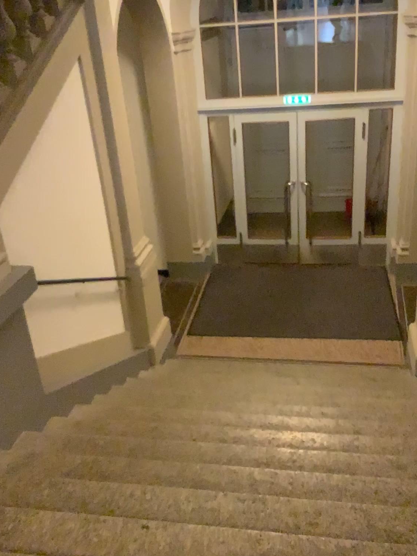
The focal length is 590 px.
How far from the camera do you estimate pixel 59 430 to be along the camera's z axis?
3.75 metres

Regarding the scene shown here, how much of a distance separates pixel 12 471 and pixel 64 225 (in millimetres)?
2013

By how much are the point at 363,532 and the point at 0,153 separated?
2.91 metres

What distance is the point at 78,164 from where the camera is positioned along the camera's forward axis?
15.4 feet

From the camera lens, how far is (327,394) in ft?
15.4

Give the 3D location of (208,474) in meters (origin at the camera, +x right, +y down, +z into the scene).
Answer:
(0.00, 0.99, 2.98)

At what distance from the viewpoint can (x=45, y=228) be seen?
4.21 metres

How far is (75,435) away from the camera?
361 centimetres

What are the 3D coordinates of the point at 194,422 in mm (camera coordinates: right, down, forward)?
(-90, 953, 3924)

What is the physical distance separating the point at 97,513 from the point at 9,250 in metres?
1.86

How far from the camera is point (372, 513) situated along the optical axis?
249cm

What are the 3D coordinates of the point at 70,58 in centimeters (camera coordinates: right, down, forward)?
(-106, -168, 456)

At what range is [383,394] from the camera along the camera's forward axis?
4.69 m

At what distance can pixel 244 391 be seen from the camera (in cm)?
479

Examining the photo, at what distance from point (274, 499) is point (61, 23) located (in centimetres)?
376

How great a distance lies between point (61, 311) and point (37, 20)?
210 cm

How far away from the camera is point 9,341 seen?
3.41 meters
